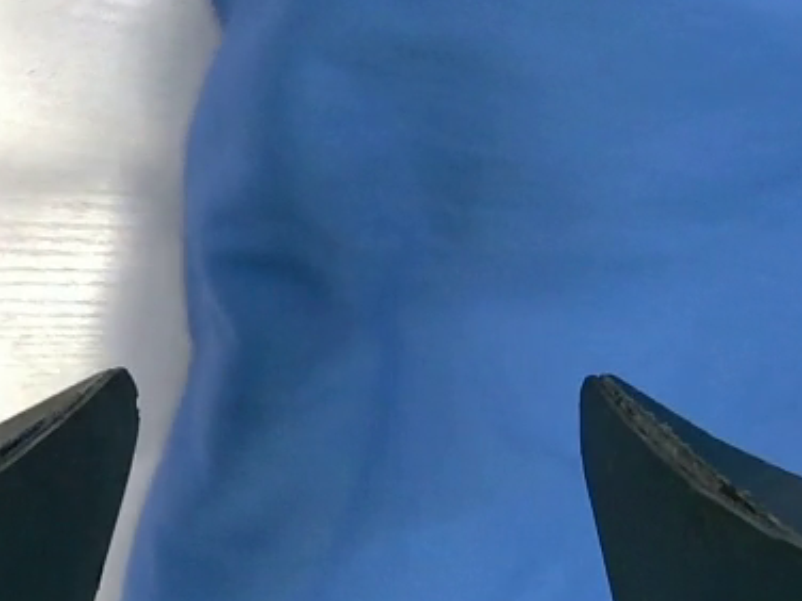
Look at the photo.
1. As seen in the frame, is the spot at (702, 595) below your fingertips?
Yes
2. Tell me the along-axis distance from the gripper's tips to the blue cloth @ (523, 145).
110 mm
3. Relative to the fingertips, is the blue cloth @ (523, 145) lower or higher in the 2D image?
Higher
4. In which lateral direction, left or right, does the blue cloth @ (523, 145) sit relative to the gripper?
Right
